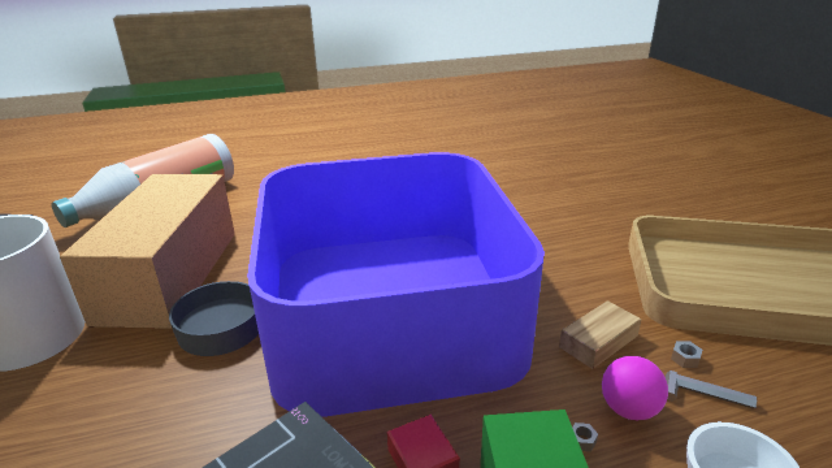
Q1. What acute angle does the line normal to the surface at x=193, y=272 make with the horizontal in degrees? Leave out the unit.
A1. 0

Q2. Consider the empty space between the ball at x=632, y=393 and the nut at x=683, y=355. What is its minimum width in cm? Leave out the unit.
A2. 5

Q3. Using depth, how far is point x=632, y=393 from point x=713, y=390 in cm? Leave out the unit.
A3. 8

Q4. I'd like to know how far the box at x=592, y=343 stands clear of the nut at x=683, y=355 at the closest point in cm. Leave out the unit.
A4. 3

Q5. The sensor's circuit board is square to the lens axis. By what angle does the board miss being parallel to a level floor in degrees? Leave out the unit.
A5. 60

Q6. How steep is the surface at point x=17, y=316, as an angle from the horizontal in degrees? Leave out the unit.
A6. 90

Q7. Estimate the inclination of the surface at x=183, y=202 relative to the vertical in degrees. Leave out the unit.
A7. 90

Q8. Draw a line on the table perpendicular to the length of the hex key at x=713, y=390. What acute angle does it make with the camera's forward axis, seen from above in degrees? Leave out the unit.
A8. 26

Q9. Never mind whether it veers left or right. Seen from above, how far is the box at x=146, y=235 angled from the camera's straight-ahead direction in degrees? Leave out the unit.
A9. 3

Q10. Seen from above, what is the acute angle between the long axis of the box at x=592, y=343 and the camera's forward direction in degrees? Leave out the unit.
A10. 52

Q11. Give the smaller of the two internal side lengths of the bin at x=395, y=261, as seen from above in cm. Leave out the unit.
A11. 20

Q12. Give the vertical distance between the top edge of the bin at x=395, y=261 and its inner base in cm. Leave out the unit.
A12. 9

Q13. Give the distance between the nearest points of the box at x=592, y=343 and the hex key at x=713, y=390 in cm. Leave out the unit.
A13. 4

